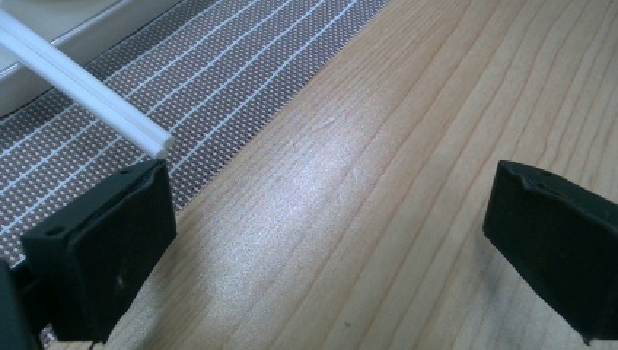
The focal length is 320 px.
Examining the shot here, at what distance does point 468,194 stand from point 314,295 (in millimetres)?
64

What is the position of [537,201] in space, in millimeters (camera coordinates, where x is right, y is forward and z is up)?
(53, 72, -6)

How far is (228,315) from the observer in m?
0.089

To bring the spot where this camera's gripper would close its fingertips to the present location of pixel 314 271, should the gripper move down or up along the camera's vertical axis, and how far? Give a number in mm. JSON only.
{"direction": "down", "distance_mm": 23}

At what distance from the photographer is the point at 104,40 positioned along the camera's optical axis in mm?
124

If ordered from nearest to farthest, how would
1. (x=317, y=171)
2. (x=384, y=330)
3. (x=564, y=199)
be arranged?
(x=564, y=199) → (x=384, y=330) → (x=317, y=171)

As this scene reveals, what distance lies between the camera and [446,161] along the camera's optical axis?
0.380 feet

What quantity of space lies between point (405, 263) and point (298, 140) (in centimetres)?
5.6

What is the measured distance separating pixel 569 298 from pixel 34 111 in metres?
0.172

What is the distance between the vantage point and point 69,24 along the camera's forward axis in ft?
0.443

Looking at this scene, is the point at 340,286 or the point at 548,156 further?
the point at 548,156

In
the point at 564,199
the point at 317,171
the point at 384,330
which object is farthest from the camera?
the point at 317,171

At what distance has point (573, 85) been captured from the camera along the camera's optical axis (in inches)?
5.37

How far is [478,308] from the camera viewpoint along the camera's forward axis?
9.3 centimetres

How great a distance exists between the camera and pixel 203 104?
0.122 meters

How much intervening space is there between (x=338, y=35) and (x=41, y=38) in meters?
0.111

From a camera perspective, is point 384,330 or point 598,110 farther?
point 598,110

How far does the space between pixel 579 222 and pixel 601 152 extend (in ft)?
0.278

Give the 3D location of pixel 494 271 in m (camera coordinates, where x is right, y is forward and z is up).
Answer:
(0.059, 0.098, -0.031)

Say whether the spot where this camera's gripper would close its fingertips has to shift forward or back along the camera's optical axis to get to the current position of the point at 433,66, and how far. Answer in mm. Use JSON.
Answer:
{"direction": "forward", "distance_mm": 25}

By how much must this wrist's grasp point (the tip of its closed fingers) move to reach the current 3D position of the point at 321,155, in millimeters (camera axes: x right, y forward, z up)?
(-6, 2, 14)

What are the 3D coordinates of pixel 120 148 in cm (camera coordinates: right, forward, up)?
(-6.7, 11.2, 0.9)

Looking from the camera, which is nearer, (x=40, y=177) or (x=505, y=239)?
(x=505, y=239)

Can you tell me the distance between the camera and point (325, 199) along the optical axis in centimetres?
10.7

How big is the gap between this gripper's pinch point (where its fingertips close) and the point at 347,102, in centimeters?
3.8

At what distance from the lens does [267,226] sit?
10.2 cm

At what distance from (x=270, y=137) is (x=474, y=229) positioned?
77 mm
